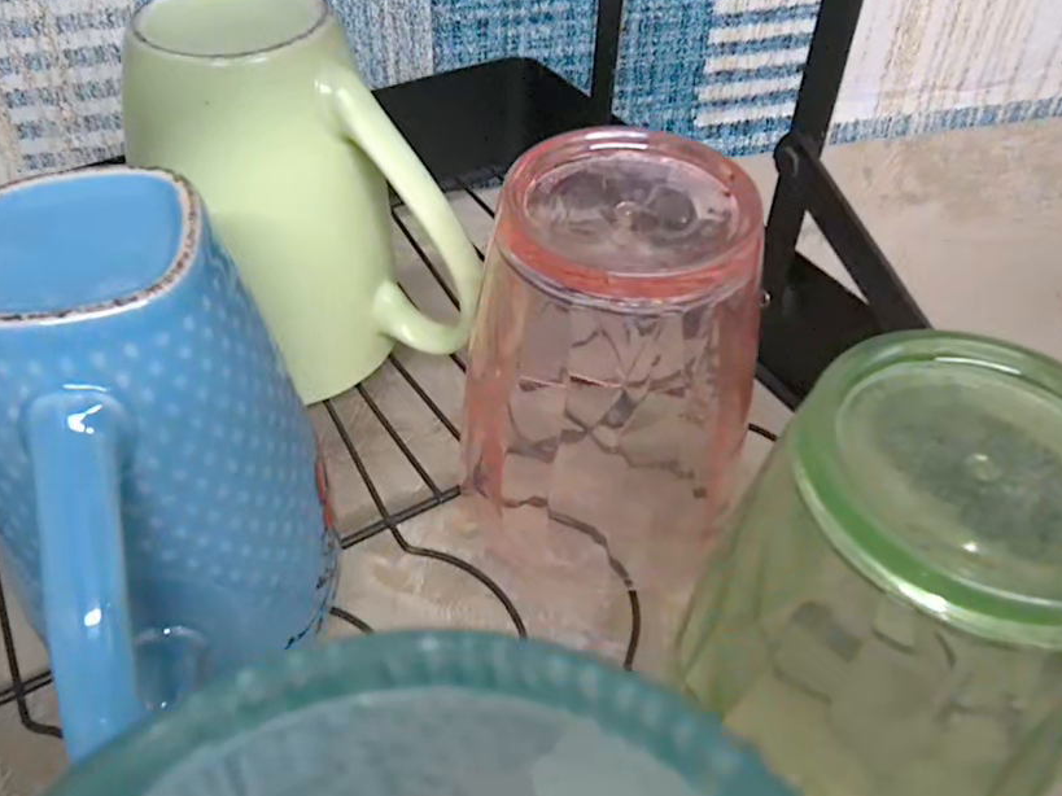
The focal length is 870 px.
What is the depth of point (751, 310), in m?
0.202
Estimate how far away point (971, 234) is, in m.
0.397
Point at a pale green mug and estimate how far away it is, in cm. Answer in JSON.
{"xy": [250, 108], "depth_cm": 22.3}
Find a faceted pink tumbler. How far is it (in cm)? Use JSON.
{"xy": [613, 340], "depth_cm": 18.7}
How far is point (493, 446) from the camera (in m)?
0.232
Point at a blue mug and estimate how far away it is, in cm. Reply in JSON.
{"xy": [139, 444], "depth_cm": 15.8}
